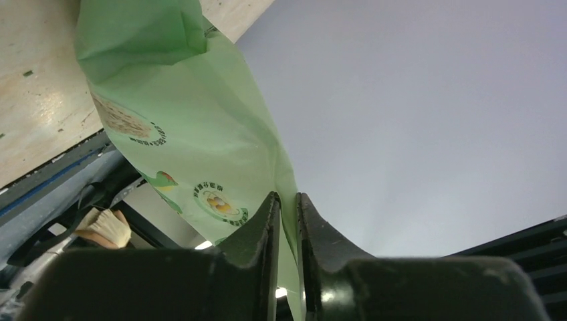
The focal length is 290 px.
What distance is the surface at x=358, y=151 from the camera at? Approx. 83.6 centimetres.
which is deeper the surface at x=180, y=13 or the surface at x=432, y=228 The surface at x=432, y=228.
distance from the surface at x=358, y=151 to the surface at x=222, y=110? Approx. 72.5 centimetres.
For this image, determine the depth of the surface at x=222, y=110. Approx. 15.0 centimetres.
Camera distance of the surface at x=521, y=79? Approx. 64.8 centimetres.
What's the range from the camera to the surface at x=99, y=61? Approx. 16.0 centimetres.
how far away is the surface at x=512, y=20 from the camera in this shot Approx. 59.9 centimetres.
